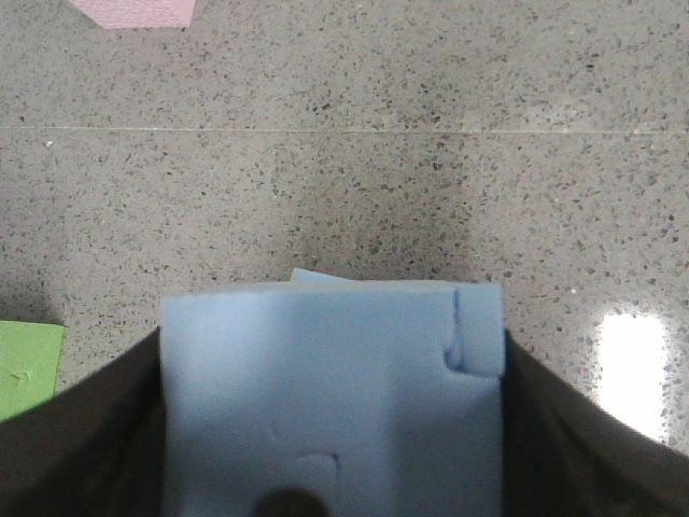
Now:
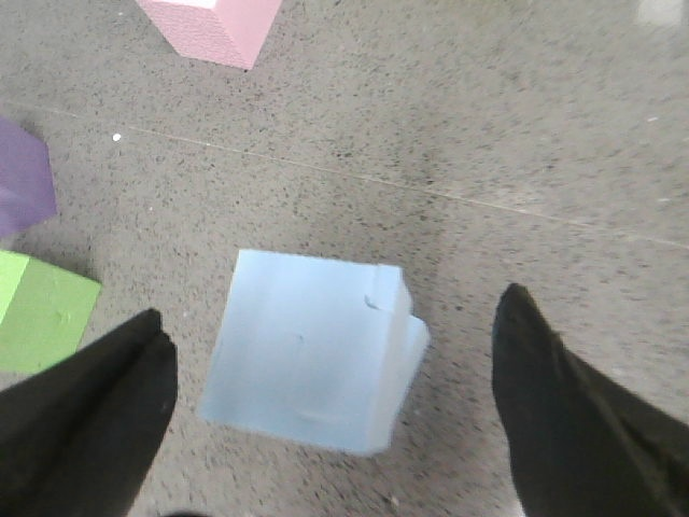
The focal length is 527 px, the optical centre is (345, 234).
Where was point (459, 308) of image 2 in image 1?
[507, 274]
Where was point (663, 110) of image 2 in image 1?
out of view
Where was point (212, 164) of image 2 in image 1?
[164, 152]
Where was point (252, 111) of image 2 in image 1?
[200, 77]
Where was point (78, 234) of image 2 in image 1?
[26, 268]
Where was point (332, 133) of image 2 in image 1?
[301, 83]
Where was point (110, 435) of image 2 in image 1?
on the gripper
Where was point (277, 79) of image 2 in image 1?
[222, 30]
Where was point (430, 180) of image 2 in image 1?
[436, 116]
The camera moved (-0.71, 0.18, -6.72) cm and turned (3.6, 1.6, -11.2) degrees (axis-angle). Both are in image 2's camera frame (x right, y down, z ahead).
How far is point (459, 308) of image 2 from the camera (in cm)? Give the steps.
In image 1: (507, 274)
Lens distortion: small
Without the rotation = (507, 274) rotated by (-3.6, -1.6, 11.2) degrees = (478, 336)
Parallax in y = 336 - 308 = 28 px
Pixels from centre = 336 - 234 = 102 px
Depth = (focal length * move down - pixels from centre * move ahead) / parallax = (527 * 0.18 - 102 * (-6.72)) / 28 = (94.86 - (-685.44)) / 28 = 780.3 / 28 = 27.9 cm
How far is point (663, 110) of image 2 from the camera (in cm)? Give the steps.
In image 1: out of view, so can't triangulate
Estimated depth ~ 29.5 cm
